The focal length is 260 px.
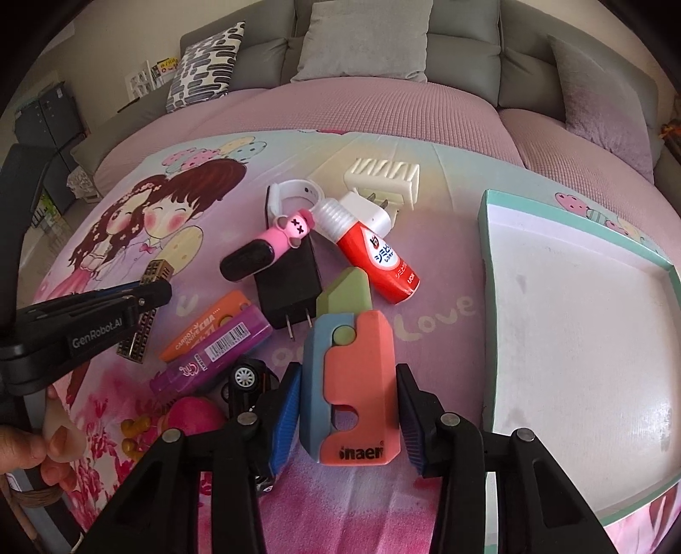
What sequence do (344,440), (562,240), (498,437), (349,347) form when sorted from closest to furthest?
(498,437) < (344,440) < (349,347) < (562,240)

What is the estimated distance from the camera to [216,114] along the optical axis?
54.0 centimetres

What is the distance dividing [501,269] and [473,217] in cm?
5.9

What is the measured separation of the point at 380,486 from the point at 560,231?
23.5 cm

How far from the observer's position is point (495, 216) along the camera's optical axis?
7.12 inches

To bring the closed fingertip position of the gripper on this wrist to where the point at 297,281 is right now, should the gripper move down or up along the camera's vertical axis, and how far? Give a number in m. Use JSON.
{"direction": "up", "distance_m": 0.048}

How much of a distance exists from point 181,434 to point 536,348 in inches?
7.25

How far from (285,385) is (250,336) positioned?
0.045 metres

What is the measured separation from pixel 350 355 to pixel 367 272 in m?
0.053

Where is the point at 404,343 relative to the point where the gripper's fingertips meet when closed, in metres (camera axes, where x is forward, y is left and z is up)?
(0.018, -0.033, 0.012)

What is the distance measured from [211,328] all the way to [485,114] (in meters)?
0.615

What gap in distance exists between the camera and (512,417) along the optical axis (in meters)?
0.112

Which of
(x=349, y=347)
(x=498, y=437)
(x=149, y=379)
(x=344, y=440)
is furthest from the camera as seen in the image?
(x=149, y=379)

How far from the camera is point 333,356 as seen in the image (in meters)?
0.110

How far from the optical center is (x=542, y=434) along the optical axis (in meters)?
0.103

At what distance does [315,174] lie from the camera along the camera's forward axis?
242 millimetres

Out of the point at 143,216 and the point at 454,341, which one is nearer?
the point at 454,341

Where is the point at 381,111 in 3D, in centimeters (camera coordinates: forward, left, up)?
(36.2, -6.2, 32.5)

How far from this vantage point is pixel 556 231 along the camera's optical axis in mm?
167

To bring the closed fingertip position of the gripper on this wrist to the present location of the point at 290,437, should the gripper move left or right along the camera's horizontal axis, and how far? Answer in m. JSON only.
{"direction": "left", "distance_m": 0.021}

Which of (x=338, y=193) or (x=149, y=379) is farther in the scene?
(x=338, y=193)

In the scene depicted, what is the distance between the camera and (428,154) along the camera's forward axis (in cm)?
25.5

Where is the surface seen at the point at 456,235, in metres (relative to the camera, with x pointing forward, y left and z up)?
(0.186, -0.087, 0.051)

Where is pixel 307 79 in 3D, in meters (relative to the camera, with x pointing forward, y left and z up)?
(0.564, 0.113, 0.656)

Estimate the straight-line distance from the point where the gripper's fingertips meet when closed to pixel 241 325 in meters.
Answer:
0.061

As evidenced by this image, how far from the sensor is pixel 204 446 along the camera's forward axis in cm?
6.7

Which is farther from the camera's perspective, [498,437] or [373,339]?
[373,339]
